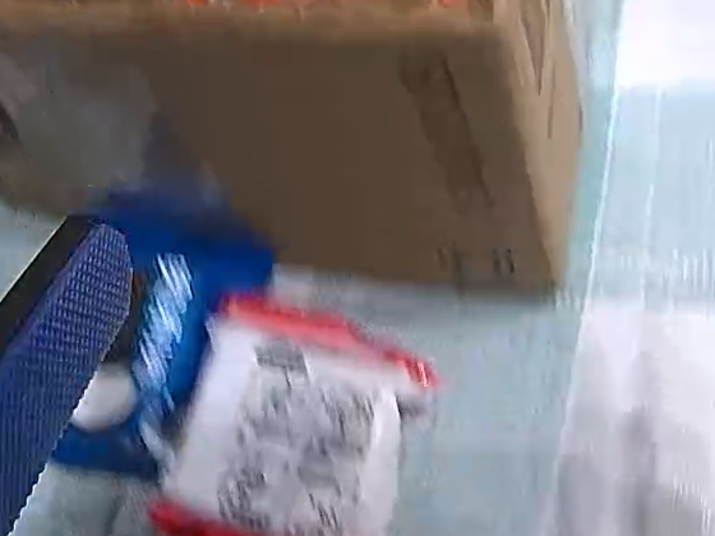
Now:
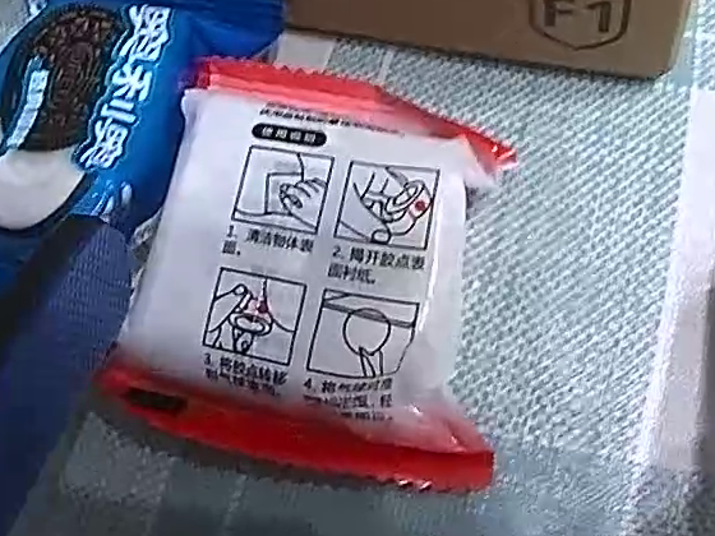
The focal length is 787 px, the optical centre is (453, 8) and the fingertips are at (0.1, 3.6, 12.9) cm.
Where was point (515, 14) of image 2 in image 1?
[434, 263]
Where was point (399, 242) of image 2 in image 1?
[349, 437]
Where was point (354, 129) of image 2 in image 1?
[323, 356]
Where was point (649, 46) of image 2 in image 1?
[538, 278]
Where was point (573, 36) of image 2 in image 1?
[479, 274]
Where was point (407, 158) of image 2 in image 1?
[358, 380]
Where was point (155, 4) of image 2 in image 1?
[175, 252]
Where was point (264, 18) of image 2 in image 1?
[259, 255]
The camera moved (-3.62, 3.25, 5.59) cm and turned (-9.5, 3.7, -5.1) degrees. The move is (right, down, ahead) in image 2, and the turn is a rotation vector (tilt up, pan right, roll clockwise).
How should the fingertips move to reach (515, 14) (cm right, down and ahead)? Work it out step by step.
In image 1: (434, 263)
Lens distortion: small
Corrected for the turn = (434, 263) rotated by (9.5, -3.7, 5.1) degrees = (368, 121)
Disparity in x = 368 - 515 = -147 px
Pixels from centre = 368 - 453 = -85 px
Depth = (focal length * move right - pixels from centre * move ahead) / disparity = (787 * (-3.62) - (-85) * 5.59) / (-147) = (-2848.94 - (-475.15)) / (-147) = -2373.79 / (-147) = 16.1 cm
Right of the camera = (x - centre x) * depth / focal length = (515 - 453) * 16.1 / 787 = 1.3 cm
Down from the camera = (y - centre y) * depth / focal length = (14 - 8) * 16.1 / 787 = 0.1 cm
Offset = (right, down, depth) - fingertips = (1.3, 0.1, 16.1) - (0.1, 3.6, 12.9) = (1.2, -3.5, 3.2) cm
Would the fingertips close on that exact spot? no
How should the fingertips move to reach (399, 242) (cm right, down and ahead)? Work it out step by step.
In image 1: (349, 437)
Lens distortion: too large to triangulate
Estimated depth: about 12.9 cm
Right of the camera: about -0.9 cm
Down from the camera: about 4.0 cm
Offset = (right, down, depth) - fingertips = (-0.9, 4.0, 12.9) - (0.1, 3.6, 12.9) = (-1.0, 0.4, 0.0) cm
Would the fingertips close on that exact spot? yes
